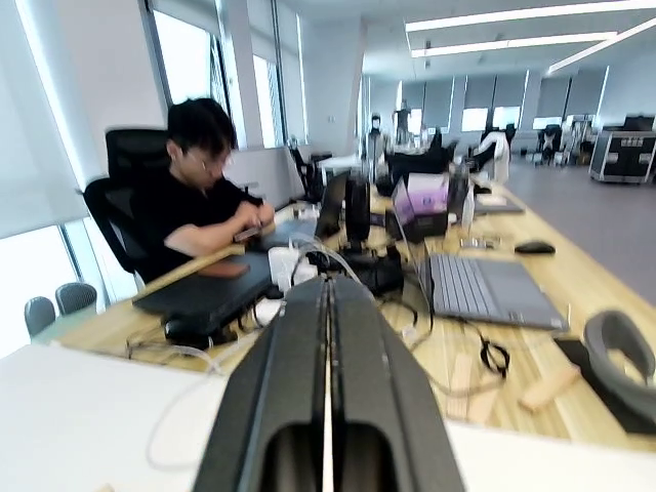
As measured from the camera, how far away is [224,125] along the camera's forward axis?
3.241 feet

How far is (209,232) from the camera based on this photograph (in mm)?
1041

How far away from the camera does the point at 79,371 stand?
50.9 cm

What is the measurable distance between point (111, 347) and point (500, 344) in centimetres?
69.9

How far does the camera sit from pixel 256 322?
61.5 cm

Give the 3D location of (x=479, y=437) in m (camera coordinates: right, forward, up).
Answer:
(0.179, 0.368, -0.204)

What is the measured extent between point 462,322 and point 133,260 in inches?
40.94

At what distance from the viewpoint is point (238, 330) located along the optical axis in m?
0.61

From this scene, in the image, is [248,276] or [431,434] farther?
[248,276]

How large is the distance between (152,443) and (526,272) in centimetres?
85.4

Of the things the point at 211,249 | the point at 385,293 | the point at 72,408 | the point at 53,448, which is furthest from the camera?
the point at 211,249

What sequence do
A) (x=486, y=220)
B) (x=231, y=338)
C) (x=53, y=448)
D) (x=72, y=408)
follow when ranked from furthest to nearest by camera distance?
(x=486, y=220), (x=231, y=338), (x=72, y=408), (x=53, y=448)

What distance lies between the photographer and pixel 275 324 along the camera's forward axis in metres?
0.07

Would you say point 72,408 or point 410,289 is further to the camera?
point 410,289

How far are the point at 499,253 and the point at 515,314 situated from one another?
1.237 ft

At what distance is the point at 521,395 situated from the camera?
43.4 cm

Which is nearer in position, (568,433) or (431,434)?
(431,434)

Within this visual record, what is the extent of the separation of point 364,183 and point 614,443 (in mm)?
870

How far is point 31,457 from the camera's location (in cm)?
36.3

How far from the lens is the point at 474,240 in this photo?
1044mm

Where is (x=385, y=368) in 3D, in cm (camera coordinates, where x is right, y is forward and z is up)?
(1.2, 6.3, -2.1)

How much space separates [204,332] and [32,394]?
0.835ft

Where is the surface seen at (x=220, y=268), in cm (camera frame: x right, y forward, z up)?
(-29.3, 85.4, -1.1)
